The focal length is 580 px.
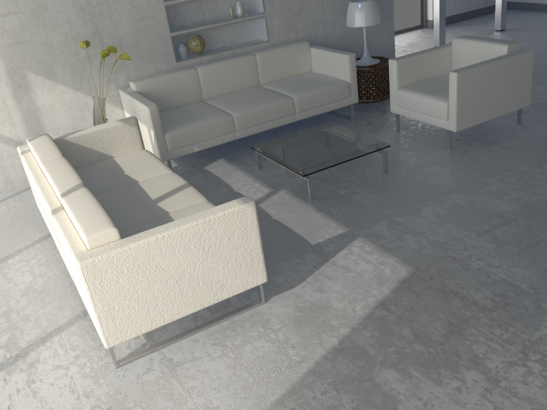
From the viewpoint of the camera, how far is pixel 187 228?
2483 mm

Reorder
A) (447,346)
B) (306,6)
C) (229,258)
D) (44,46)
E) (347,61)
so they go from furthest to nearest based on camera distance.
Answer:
1. (306,6)
2. (347,61)
3. (44,46)
4. (229,258)
5. (447,346)

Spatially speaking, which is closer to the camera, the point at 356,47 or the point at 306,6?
the point at 306,6

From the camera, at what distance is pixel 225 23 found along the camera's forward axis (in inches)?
206

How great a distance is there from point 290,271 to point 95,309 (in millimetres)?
1107

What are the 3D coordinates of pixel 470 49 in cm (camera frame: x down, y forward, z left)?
(-124, 462, -157)

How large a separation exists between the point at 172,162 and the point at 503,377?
10.9 ft

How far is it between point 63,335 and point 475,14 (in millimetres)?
7997

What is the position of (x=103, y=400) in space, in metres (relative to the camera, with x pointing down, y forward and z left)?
(0.82, 2.43, 0.71)

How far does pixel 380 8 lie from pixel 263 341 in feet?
14.4

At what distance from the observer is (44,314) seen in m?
3.08

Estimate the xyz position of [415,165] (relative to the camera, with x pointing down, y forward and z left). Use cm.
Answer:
(-29, 418, -102)

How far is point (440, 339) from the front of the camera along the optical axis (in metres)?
2.49

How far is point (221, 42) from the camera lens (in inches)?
216

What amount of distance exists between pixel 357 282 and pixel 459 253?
1.93 feet

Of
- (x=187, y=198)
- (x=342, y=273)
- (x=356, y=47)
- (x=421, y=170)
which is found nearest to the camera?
(x=342, y=273)

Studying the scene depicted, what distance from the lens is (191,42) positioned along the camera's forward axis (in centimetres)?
522

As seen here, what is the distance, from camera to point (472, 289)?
2.78 m

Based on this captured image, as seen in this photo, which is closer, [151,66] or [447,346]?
[447,346]

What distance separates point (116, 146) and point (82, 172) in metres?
0.33

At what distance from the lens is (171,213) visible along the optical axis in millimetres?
3100

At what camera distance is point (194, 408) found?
2.32 metres

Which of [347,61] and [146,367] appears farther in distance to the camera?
[347,61]
